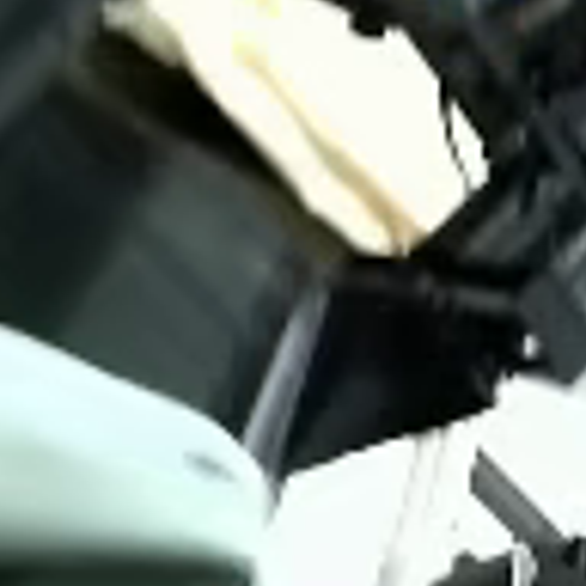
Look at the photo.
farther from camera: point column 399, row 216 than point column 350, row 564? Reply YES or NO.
YES
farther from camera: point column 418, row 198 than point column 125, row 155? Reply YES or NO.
YES
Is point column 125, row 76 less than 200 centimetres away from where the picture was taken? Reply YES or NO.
YES
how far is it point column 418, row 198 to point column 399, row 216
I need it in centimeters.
approximately 1.7 centimetres
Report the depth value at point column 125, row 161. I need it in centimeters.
approximately 79.2 centimetres
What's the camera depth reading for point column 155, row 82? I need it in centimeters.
approximately 84.7 centimetres
